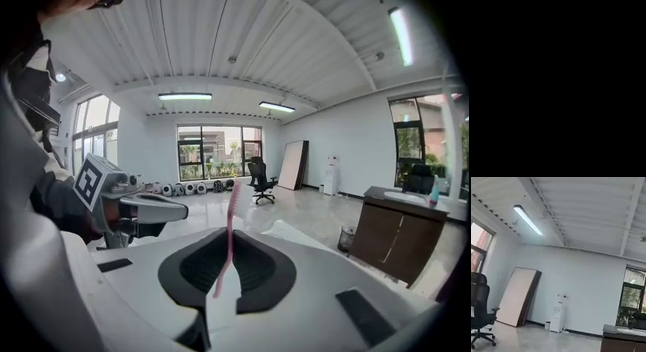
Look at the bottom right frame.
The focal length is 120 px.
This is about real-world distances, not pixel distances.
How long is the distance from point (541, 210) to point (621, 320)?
3.333m

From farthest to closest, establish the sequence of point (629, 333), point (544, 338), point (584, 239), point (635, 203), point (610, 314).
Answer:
point (584, 239) → point (610, 314) → point (544, 338) → point (635, 203) → point (629, 333)

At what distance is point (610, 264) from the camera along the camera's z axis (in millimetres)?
3553

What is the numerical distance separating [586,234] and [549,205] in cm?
115.3

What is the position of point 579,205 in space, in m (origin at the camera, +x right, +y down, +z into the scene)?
(0.301, -1.135, 2.446)

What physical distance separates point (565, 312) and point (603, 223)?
2.524m

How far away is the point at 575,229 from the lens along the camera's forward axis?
3292 millimetres

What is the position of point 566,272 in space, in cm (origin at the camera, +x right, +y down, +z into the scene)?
(22.3, 22.5, 391.9)

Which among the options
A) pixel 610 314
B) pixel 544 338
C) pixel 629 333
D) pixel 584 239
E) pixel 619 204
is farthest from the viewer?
pixel 584 239

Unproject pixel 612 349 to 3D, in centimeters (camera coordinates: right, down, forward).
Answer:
(45.6, 83.2, 93.4)

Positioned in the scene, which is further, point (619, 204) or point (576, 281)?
point (576, 281)

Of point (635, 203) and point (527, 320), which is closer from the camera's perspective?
point (635, 203)

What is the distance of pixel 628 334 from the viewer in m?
0.936

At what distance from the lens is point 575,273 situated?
380.7 centimetres

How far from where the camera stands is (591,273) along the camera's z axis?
3.641 metres

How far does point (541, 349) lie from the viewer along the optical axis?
2.010 m

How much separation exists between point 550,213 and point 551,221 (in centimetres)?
21.1

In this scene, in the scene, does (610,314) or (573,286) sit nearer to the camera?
(610,314)

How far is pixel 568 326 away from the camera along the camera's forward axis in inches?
130.45

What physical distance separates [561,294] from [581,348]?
1.703 m

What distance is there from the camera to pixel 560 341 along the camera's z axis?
2487 mm

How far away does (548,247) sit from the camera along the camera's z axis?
174.67 inches

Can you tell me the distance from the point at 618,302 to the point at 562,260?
84.60 inches
